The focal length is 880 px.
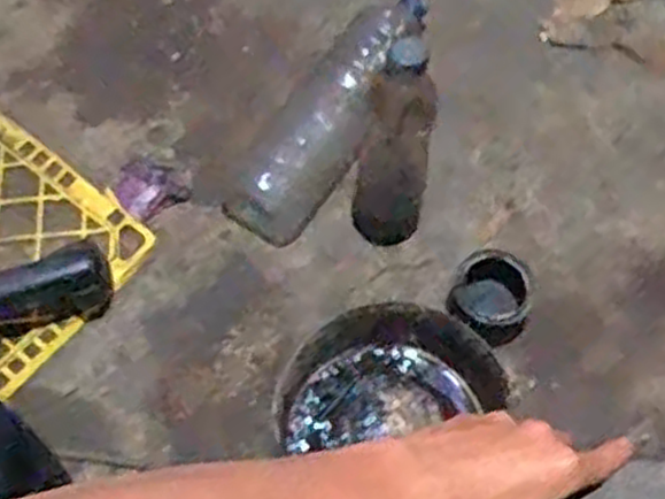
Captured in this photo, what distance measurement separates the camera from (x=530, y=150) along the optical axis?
911mm

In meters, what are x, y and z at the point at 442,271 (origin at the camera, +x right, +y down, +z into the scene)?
(0.109, 0.021, 0.864)

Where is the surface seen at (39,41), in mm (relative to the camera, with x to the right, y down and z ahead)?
(-334, -238, 1002)

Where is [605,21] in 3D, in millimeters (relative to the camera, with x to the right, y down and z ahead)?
(315, -263, 987)

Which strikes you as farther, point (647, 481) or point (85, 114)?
point (85, 114)

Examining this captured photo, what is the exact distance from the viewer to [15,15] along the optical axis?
101.8 cm

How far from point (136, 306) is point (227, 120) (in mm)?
223

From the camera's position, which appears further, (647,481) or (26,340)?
(26,340)

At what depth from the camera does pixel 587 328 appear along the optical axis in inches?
32.71

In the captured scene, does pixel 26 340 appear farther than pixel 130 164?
No

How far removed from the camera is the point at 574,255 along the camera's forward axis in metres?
0.865

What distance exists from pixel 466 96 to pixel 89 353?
0.463m

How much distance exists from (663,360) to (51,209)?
609 mm

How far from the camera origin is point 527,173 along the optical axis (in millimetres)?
900

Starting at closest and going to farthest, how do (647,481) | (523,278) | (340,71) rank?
(647,481), (523,278), (340,71)

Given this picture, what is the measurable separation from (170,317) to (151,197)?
130 millimetres

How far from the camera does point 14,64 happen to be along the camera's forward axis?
0.986 m

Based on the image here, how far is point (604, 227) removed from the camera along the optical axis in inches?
34.66

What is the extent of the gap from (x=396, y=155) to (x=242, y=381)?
0.251 metres

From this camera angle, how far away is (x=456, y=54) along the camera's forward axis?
3.132 feet

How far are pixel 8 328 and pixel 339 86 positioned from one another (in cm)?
38.7

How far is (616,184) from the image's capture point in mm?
901

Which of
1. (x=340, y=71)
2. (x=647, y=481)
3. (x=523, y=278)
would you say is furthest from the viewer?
(x=340, y=71)
